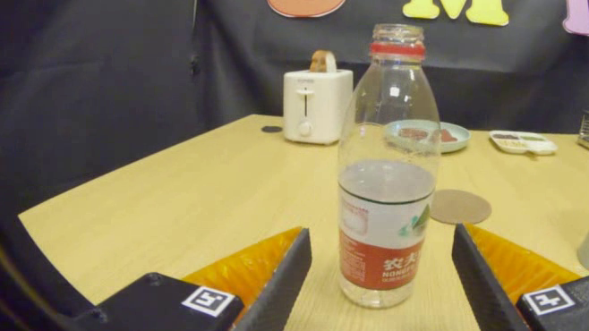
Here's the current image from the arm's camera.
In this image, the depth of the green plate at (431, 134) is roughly 5.6 inches.
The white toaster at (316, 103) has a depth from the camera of 23.0 inches.
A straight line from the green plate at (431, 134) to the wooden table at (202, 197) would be 13.9 inches long.
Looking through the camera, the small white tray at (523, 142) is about 20.8 inches away.
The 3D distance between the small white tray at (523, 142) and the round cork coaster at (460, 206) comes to 14.8 inches.
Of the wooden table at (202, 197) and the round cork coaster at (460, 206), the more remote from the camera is the wooden table.
